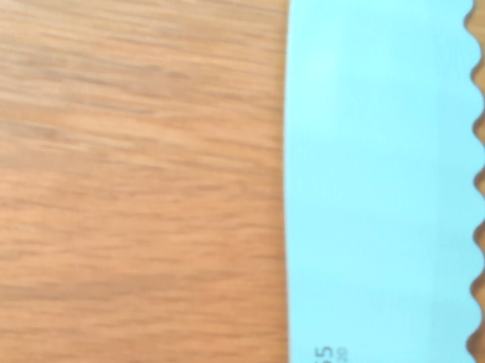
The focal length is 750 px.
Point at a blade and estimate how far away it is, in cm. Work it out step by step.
Position in the image: (376, 240)
Opposite edges: (288, 287), (470, 292)
Apparent span = sqrt((470 - 288)^2 + (292 - 287)^2) = 182 px
Real span: about 3.7 cm
Depth = focal length * real span / apparent span = 750 * 3.7 / 182 = 15.2 cm
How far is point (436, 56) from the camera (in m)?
0.154
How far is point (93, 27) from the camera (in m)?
0.153
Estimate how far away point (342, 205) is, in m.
0.152
